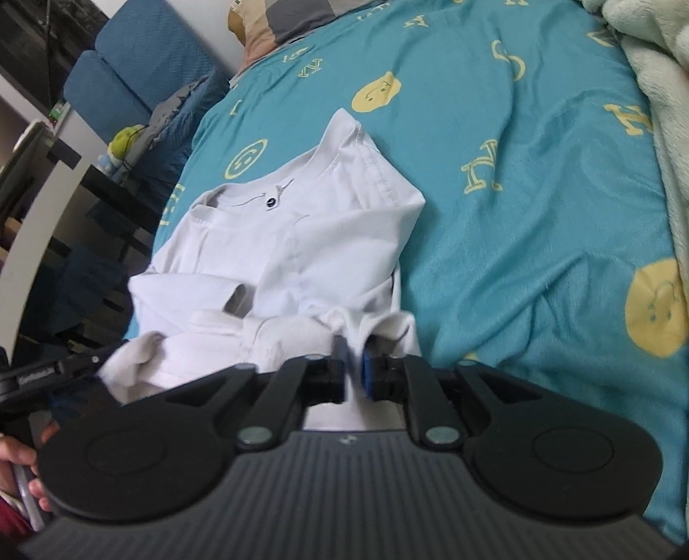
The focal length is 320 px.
Tell me how far into the scene the white T-shirt seen at x=302, y=241 sits, measured from the camera. The depth is 20.0 centimeters.
Tell me how far into the scene the blue chair seen at x=142, y=60 sits, measured from the camera. The depth is 88.3 centimeters.
Tell me how far into the scene the spot at pixel x=498, y=36 sits, measured from the camera. The depth is 32.2 centimeters.
Tell me how far into the scene the spot at pixel x=191, y=282 sits, measured from the camera. The depth is 25.0 centimeters.
